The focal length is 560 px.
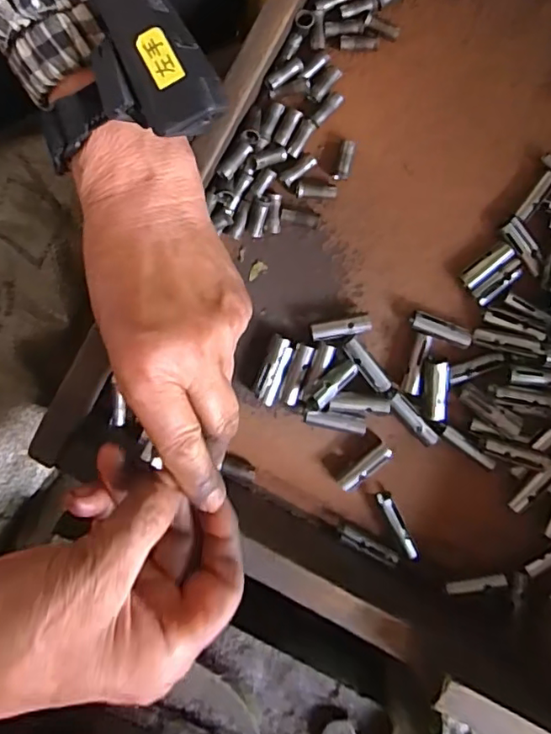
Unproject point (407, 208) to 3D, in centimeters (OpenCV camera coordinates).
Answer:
(8.4, -10.6, 34.2)

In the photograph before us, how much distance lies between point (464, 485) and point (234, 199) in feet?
0.744

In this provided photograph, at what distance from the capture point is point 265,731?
36.8cm

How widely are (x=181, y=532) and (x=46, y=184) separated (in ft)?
0.695

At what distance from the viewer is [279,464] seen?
0.378 metres

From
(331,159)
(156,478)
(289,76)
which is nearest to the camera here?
(156,478)

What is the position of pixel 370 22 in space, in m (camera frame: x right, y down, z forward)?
(0.062, -0.220, 0.307)

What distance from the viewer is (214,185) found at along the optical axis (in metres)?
0.322

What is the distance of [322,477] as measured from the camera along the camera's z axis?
381 millimetres

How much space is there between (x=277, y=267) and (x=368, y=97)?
0.411 ft

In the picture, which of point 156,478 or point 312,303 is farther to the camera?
point 312,303

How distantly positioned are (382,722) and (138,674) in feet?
0.578

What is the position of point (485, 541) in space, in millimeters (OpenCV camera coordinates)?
(126, 91, 390)

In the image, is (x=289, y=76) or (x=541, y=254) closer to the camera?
(x=289, y=76)

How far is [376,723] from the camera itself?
1.234 feet

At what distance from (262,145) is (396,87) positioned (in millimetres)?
97

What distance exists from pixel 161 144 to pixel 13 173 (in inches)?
5.39

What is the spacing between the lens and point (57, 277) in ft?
1.115

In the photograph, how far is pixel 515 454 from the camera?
362 millimetres

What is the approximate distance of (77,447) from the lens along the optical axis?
12.51 inches

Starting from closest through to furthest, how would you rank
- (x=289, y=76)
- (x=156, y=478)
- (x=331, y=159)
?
(x=156, y=478)
(x=289, y=76)
(x=331, y=159)

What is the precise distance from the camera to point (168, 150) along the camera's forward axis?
9.63 inches
